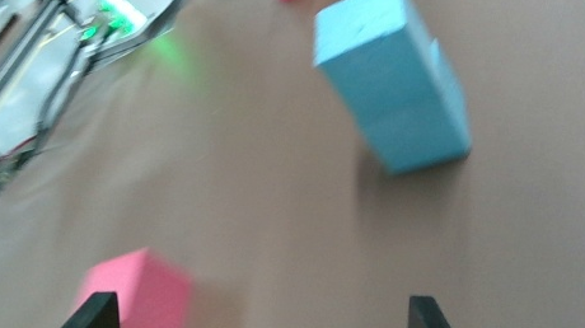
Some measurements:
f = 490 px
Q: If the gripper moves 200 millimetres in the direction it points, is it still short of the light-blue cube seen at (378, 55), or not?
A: No.
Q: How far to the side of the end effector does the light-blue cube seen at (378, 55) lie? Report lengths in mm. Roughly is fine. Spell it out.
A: Right by fifty-eight millimetres.
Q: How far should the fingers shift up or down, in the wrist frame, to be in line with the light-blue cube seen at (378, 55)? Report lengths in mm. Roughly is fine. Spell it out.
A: Up by eighty-six millimetres.
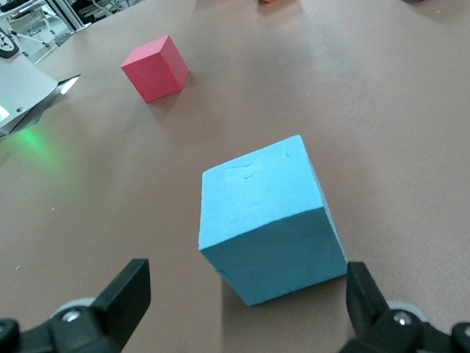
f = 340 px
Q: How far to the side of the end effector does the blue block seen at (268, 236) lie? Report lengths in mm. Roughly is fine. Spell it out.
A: Right by eight millimetres.
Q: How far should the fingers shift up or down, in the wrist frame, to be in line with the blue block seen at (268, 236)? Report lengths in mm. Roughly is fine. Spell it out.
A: Up by eighteen millimetres.
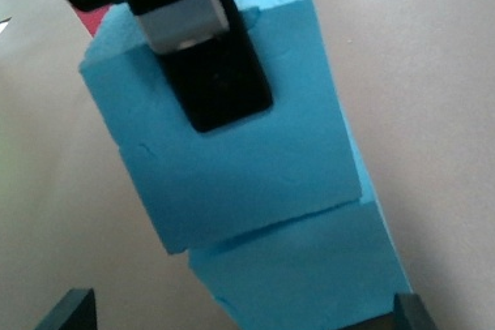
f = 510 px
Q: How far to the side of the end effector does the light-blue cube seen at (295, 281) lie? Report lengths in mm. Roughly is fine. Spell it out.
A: Right by fifteen millimetres.
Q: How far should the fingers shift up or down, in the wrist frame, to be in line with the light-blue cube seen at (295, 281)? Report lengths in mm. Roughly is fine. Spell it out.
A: Up by five millimetres.
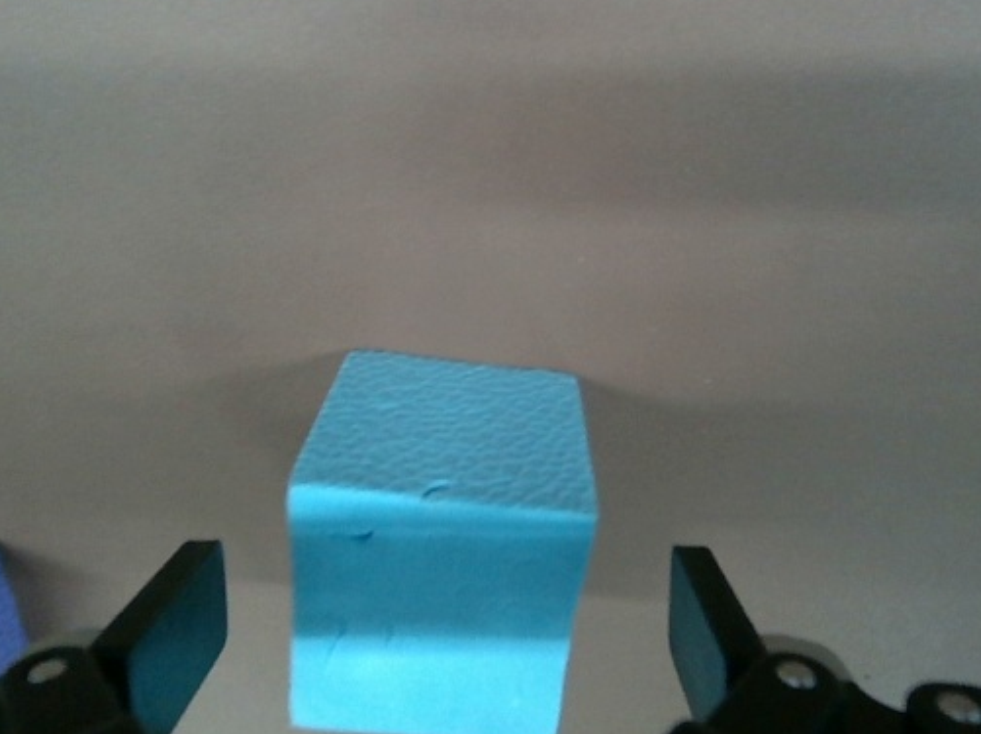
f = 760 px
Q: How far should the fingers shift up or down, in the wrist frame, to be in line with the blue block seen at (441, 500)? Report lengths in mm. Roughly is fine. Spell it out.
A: Up by twenty-two millimetres.
